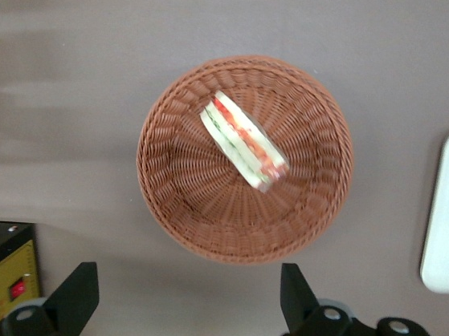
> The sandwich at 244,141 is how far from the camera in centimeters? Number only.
37.3
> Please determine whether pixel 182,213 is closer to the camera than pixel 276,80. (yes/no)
No
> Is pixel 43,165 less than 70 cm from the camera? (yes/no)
Yes
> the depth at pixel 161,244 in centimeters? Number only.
51.7
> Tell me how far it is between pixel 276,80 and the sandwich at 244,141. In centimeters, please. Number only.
10.1
